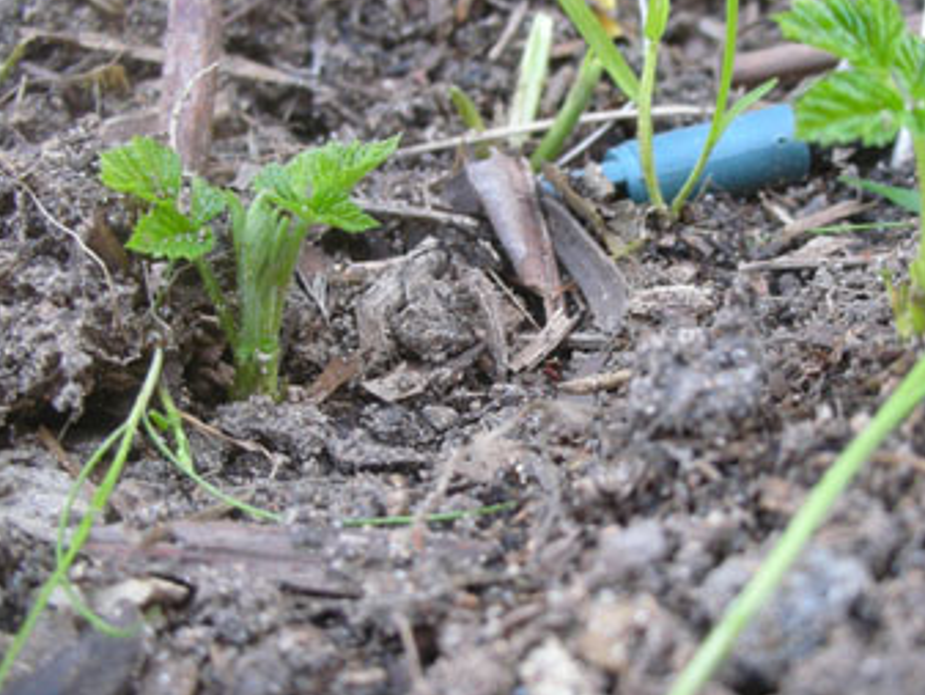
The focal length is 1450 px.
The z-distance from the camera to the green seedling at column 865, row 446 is 19 cm.
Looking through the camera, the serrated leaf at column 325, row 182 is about 25 cm away.
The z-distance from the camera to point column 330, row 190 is 25 cm.
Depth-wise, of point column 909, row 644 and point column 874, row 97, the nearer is point column 909, row 644.
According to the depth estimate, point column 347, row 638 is 21 cm from the camera.
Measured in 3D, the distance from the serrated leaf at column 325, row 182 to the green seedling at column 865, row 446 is 11 cm.
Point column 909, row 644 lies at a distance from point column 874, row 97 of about 8 cm.
